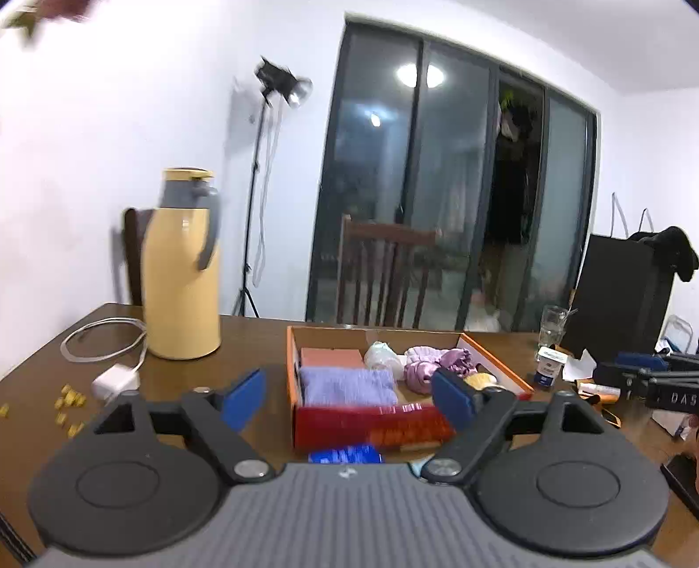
Prompt: Is the salmon block at [331, 357] more remote from the camera than point [358, 10]?
Response: No.

Prompt: Depth to the yellow thermos at [181, 267], please. In meters, please.
Response: About 0.457 m.

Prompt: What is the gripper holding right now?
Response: The gripper is not holding anything.

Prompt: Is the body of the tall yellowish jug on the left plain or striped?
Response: Plain

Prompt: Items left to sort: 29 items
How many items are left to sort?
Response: There are 29 items left to sort.

Prompt: What's the distance to the folded lilac cloth at [349, 386] from the camera position? In meters, please.
Response: About 0.433 m.

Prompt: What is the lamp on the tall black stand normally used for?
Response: It is used to light up the room or work area.

Prompt: Which is at less depth: point [498, 94] or the orange cardboard box at [292, 364]?
Response: The orange cardboard box at [292, 364].

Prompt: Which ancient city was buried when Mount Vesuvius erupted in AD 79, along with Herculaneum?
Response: Pompeii

